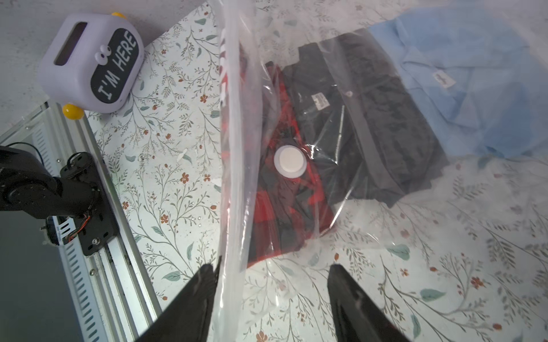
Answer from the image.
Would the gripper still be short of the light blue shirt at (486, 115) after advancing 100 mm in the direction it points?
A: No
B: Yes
B: Yes
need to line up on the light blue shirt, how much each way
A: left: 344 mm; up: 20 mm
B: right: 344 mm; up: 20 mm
B: right: 344 mm; up: 20 mm
